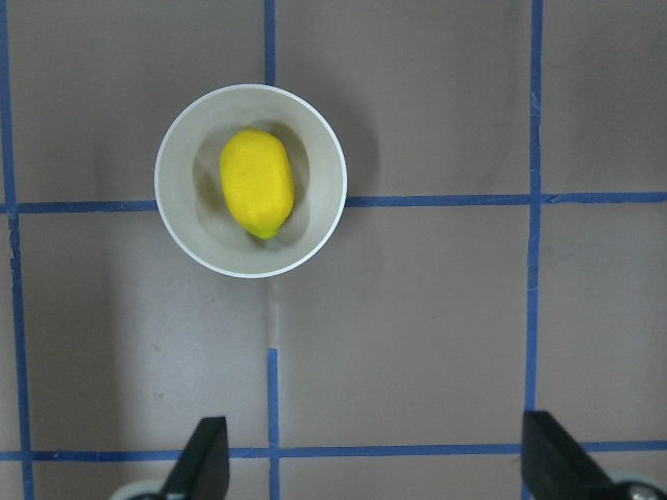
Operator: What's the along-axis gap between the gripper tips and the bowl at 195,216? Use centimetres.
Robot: 26.6
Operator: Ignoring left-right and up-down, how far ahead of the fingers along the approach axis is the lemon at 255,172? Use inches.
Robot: 9.6
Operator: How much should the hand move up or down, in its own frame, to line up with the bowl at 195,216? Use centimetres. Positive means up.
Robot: 5.8
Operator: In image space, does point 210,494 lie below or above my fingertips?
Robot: below
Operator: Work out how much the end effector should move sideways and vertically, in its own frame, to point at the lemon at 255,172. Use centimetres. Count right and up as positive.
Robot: [-7.7, 9.4]
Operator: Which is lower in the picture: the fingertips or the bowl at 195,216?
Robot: the fingertips
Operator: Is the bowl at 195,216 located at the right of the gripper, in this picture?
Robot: no
